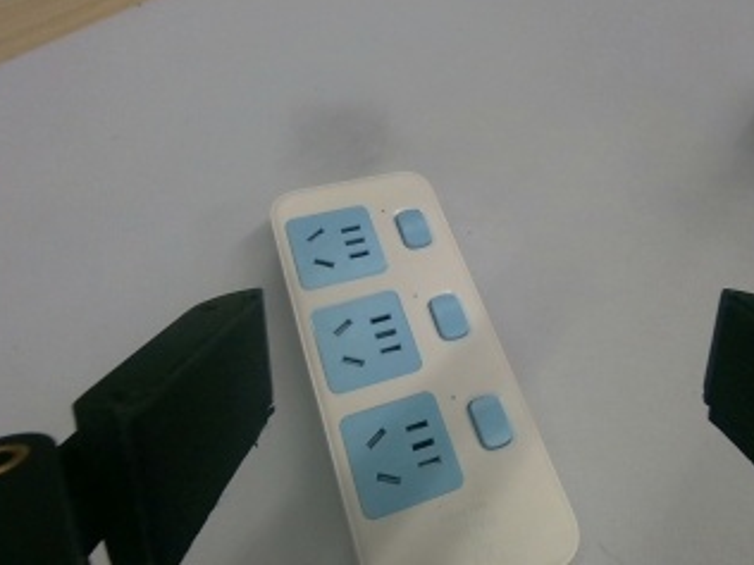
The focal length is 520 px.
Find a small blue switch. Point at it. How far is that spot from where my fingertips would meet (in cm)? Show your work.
Where the fingertips would meet: pixel (485, 313), depth ≈ 11.4 cm
Small blue switch: pixel (487, 416), depth ≈ 18.3 cm
Forward = object depth − fingertip depth = 18.3 − 11.4 = 6.9 cm
Right of the fingertips ≈ 0.7 cm
Down from the fingertips ≈ 4.1 cm
Distance = √(forward² + right² + down²) = √(6.9² + 0.7² + 4.1²) = 8.1 cm
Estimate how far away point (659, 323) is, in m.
0.246
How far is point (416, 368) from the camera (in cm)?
18.9
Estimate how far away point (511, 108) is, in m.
0.303
